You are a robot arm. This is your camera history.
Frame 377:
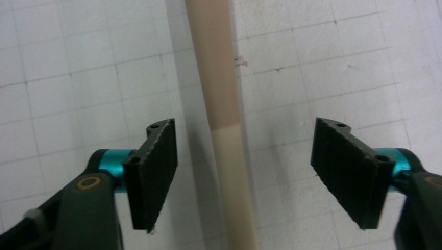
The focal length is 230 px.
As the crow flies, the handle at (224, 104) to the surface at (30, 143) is 103 millimeters.
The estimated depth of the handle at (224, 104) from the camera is 101 millimeters.
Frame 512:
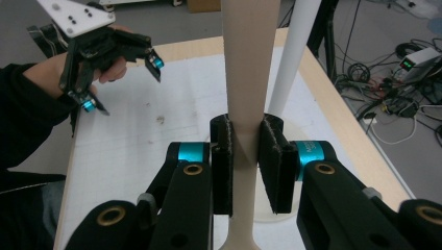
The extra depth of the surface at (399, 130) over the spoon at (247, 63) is 1182 millimeters.
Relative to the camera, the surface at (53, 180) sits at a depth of 582 millimeters.
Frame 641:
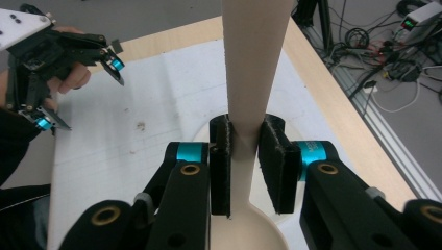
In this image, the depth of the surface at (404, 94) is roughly 1213 millimeters.
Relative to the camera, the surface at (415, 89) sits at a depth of 1224 millimeters.
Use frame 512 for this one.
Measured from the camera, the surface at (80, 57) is 327 millimeters away.
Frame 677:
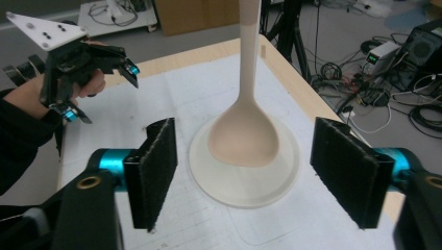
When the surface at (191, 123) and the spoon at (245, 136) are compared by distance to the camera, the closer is the spoon at (245, 136).
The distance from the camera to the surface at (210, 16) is 1902 millimeters.
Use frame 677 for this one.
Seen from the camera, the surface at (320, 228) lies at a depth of 348 millimeters.
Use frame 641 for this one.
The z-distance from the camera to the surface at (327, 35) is 1286 millimeters.
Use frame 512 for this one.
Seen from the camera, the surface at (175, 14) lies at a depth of 1814 millimeters.
